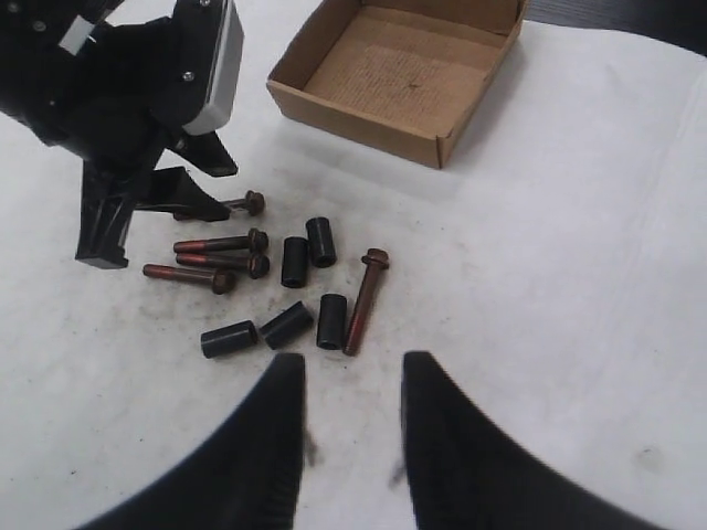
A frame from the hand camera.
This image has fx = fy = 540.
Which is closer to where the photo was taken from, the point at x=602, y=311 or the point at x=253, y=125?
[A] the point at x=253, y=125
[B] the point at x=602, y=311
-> [B]
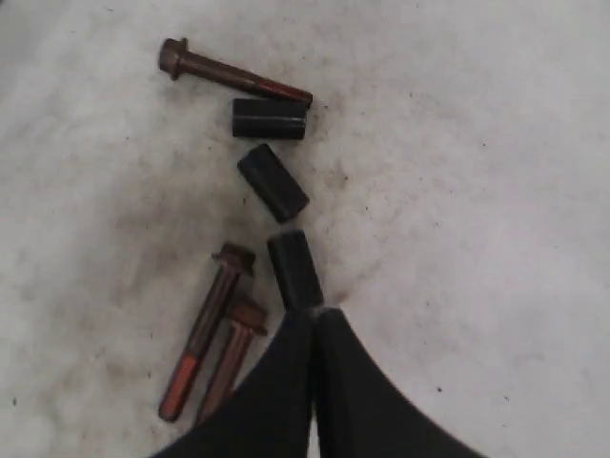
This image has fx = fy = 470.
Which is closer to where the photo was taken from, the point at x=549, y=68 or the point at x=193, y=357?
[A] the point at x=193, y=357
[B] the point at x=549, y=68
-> [A]
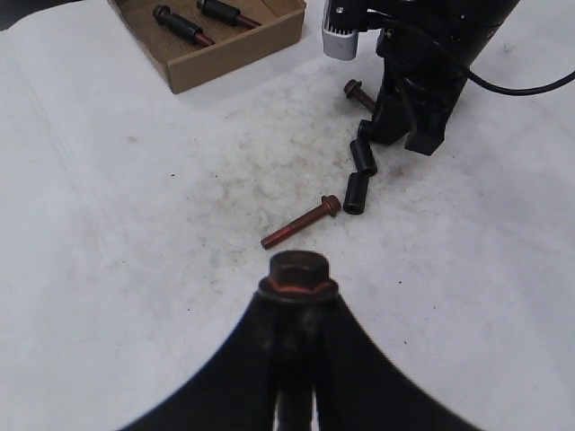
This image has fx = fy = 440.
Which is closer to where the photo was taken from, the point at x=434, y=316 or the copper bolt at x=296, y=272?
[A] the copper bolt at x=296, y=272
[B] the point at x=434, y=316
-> [A]
